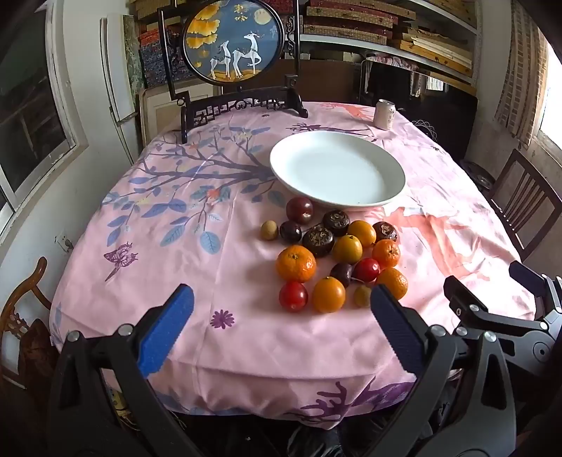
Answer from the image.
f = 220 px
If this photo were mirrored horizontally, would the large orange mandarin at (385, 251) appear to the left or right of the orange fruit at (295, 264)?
Left

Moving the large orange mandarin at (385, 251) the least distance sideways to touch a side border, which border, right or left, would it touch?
Right

